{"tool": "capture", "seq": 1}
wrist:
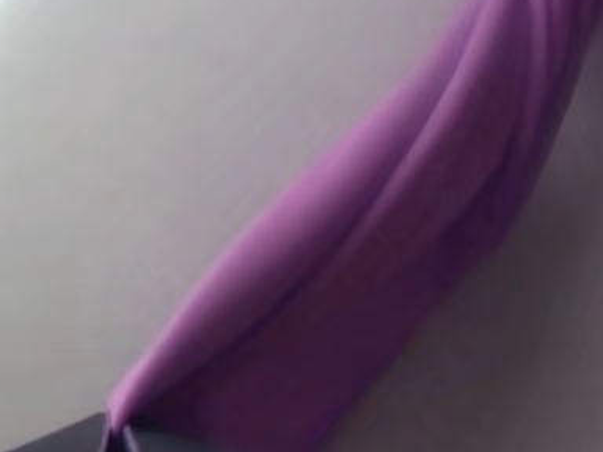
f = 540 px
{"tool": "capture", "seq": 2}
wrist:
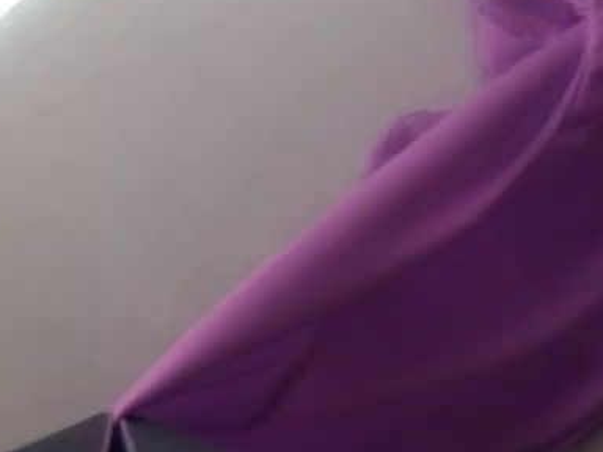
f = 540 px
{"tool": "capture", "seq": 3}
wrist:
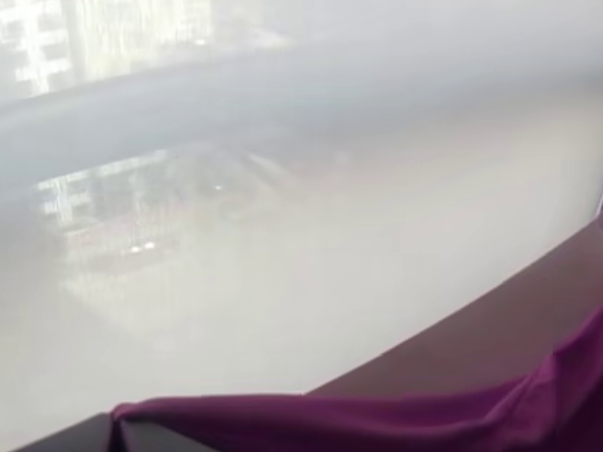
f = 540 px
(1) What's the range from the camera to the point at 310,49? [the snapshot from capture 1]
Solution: approx. 31.8 cm
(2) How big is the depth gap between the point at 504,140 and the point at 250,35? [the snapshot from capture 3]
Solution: approx. 31.6 cm
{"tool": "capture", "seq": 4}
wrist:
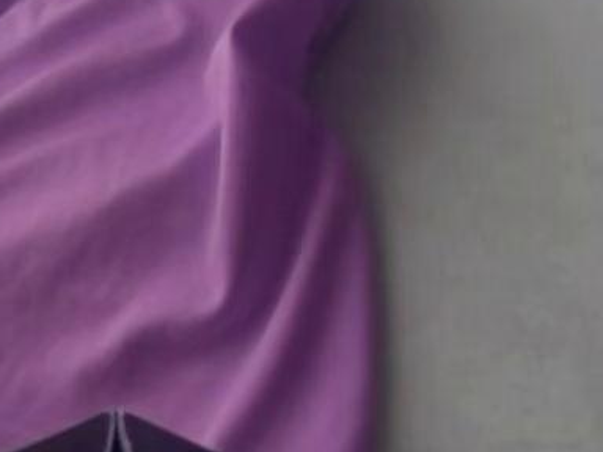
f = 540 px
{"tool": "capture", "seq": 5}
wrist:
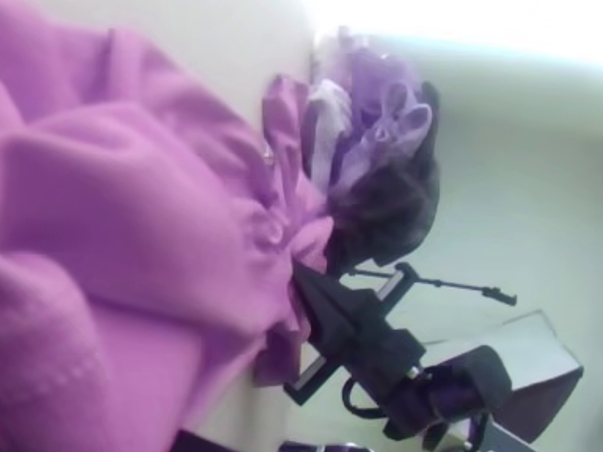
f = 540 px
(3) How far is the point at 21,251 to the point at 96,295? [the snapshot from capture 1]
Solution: approx. 6.8 cm
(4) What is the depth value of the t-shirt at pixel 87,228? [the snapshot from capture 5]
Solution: approx. 7.6 cm
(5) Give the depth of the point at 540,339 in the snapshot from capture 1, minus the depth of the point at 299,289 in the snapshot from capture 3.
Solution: -29.0 cm
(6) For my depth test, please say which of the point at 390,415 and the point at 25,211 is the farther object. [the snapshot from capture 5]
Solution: the point at 390,415
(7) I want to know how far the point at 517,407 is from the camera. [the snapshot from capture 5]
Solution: approx. 150.8 cm
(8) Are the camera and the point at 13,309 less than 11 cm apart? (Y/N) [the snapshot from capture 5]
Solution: Y
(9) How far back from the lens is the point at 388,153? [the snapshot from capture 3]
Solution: approx. 57.5 cm
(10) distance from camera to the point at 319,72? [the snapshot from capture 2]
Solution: approx. 35.3 cm
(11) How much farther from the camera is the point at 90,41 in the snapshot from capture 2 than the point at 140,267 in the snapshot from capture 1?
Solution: 9.1 cm
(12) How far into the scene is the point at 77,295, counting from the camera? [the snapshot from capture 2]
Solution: approx. 28.4 cm
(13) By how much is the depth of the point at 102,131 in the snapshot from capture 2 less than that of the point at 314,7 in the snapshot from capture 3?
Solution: 10.0 cm
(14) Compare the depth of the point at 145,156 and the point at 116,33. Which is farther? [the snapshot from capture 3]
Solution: the point at 145,156
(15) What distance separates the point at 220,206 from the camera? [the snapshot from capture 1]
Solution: approx. 29.9 cm
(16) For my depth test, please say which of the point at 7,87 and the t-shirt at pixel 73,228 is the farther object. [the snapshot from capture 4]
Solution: the point at 7,87
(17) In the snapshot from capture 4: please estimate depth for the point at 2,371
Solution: approx. 16.8 cm
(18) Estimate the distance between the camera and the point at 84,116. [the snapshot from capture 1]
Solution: approx. 33.4 cm
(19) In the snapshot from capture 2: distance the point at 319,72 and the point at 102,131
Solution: approx. 15.0 cm
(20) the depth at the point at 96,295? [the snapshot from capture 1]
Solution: approx. 29.6 cm
